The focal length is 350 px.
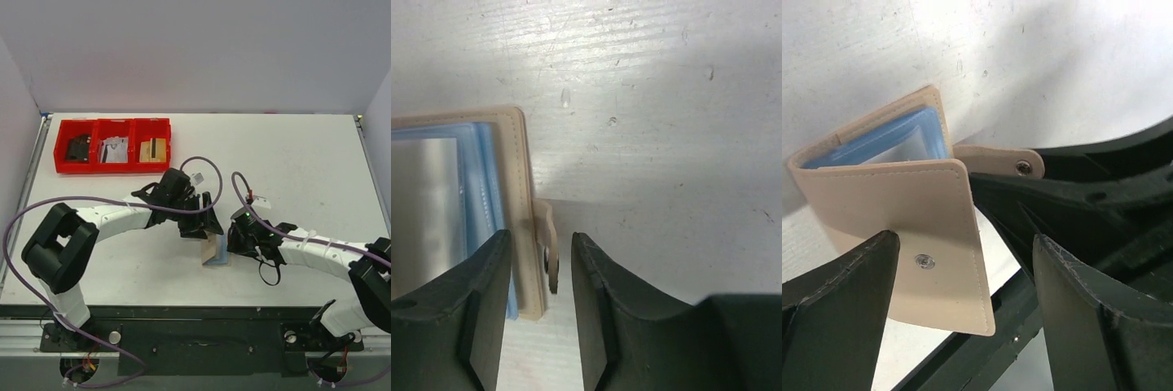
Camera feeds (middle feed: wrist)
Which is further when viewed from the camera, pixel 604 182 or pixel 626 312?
pixel 604 182

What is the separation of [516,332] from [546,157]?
0.322 feet

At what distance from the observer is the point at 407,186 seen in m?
0.139

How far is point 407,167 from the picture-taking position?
0.450ft

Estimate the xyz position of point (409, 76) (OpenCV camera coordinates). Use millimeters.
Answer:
(-80, -54, 152)

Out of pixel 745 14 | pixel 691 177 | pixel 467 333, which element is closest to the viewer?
pixel 467 333

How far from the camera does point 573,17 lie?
13.3cm

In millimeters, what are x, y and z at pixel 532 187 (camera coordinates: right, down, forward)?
(-25, -3, 158)

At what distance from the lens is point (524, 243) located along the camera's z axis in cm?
16.4

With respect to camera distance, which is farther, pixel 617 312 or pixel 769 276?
pixel 769 276

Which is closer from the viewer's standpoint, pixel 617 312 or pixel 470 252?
pixel 617 312

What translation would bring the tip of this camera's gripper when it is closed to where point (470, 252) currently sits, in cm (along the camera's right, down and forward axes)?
(-3.3, 0.8, 0.9)

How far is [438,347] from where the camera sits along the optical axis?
48mm

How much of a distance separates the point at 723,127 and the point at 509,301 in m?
0.123

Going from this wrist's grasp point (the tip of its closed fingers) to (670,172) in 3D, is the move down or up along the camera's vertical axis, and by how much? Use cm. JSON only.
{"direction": "up", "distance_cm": 2.7}

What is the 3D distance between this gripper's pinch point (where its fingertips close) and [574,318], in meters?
0.053

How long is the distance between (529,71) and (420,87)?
0.175 ft

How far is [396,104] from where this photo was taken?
15.8 cm

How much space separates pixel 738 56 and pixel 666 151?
0.041 m

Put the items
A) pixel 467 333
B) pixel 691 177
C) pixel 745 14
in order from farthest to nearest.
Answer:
pixel 691 177 > pixel 745 14 > pixel 467 333

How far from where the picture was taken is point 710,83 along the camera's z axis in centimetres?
13.2

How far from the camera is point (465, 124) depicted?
0.479ft

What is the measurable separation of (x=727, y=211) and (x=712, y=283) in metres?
0.033

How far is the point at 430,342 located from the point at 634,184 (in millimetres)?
113

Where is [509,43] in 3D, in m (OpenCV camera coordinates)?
(-0.031, -0.062, 0.140)

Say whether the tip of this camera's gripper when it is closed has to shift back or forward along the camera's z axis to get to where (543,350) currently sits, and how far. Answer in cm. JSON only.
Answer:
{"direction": "forward", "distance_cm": 3.8}

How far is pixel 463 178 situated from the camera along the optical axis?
0.148m
